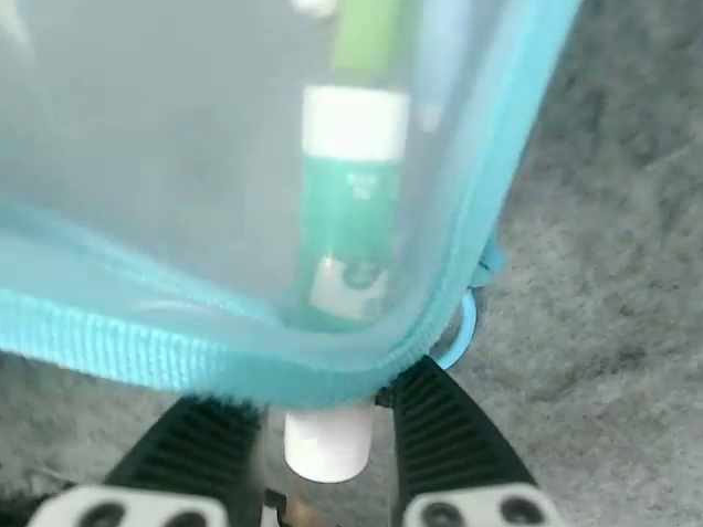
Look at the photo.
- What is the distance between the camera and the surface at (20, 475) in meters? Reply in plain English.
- The surface at (20, 475) is at a depth of 0.27 m.
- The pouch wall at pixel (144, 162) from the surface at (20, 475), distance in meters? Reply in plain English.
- The straight-line distance between the pouch wall at pixel (144, 162) and the surface at (20, 475) is 0.21 m.
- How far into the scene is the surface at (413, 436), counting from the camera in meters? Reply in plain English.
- Measured from the camera, the surface at (413, 436) is 0.09 m away.
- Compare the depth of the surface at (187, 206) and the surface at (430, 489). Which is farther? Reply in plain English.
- As for the surface at (187, 206) and the surface at (430, 489), the farther away is the surface at (187, 206).
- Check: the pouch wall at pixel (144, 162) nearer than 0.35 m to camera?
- Yes.
